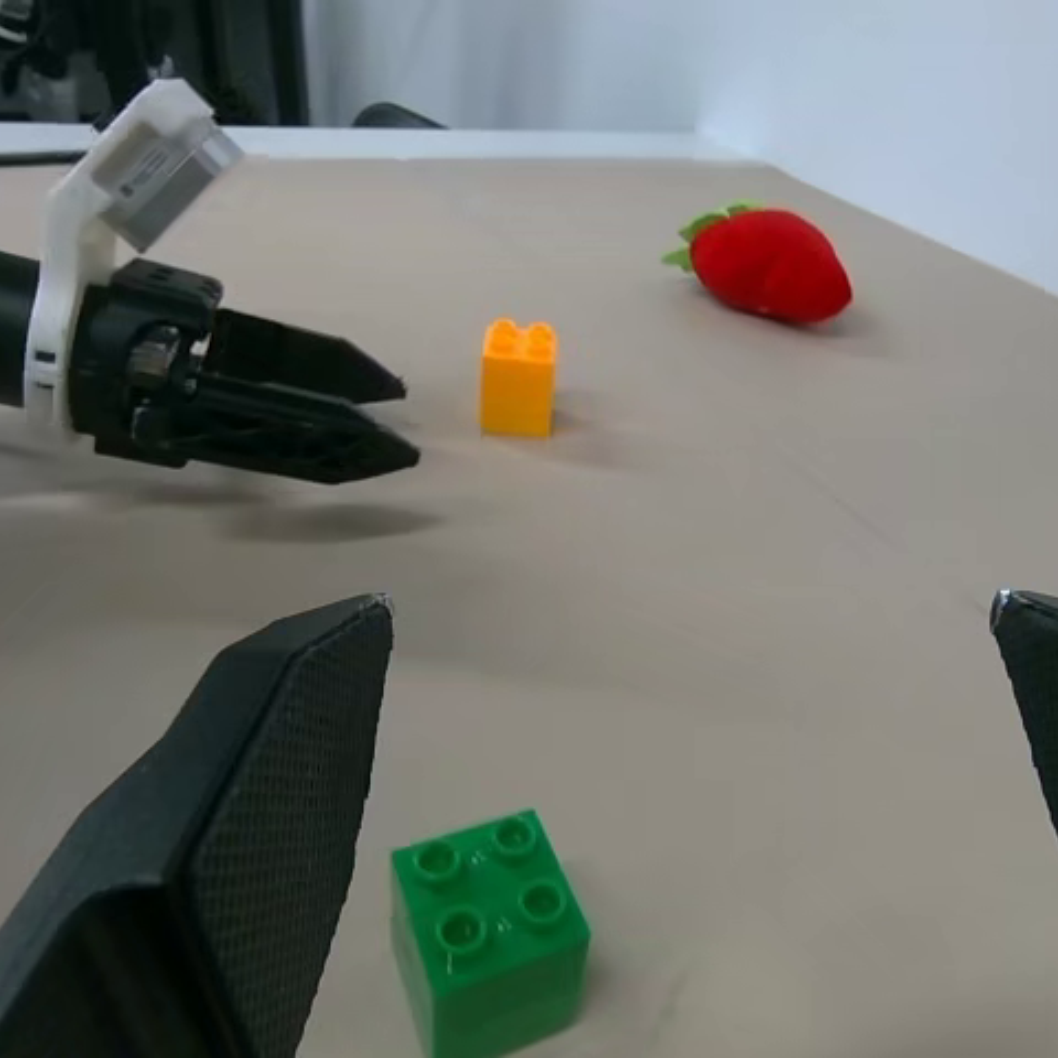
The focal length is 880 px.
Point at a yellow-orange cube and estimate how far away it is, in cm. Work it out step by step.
Pixel: (521, 353)
Edges: (514, 435), (520, 327)
Size in pixels = sqrt((520 - 514)^2 + (435 - 327)^2) = 108 px
True size: about 4.6 cm
Distance from the camera = focal length * true size / size in pixels = 880 * 4.6 / 108 = 37.5 cm
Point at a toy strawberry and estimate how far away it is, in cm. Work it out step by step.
Pixel: (761, 258)
Edges: (696, 219), (842, 309)
Size in pixels = sqrt((842 - 696)^2 + (309 - 219)^2) = 172 px
True size: about 10.3 cm
Distance from the camera = focal length * true size / size in pixels = 880 * 10.3 / 172 = 52.7 cm
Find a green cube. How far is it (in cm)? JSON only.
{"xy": [492, 935], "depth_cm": 15.7}
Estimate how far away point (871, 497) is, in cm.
37.0
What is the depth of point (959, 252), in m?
0.71
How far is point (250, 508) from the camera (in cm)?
30.6
